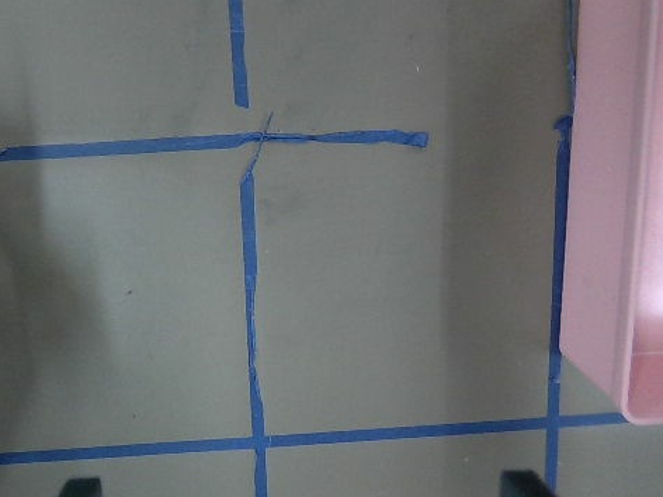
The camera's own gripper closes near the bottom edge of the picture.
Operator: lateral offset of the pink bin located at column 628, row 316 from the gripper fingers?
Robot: 8.7 inches right.
